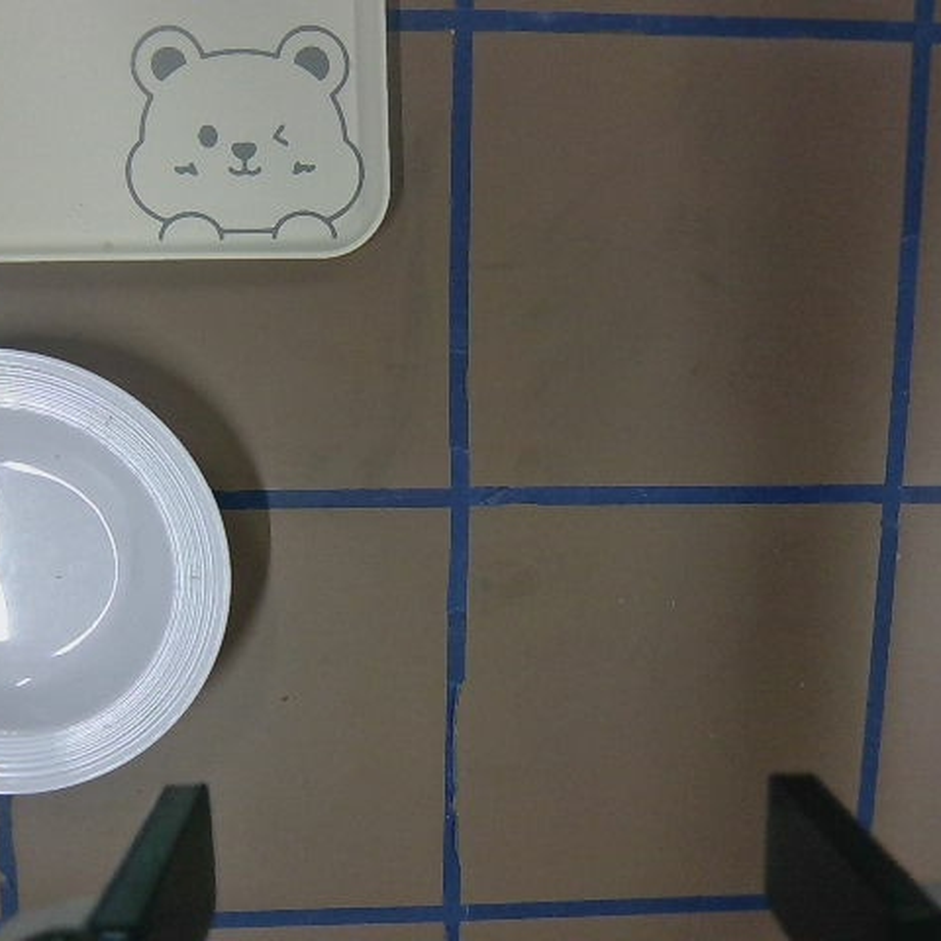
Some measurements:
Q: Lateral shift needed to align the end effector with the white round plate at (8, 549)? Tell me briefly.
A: 8.7 inches to the left to line up with the white round plate at (8, 549).
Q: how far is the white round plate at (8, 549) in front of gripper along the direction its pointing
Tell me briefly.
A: Approx. 12.0 inches.
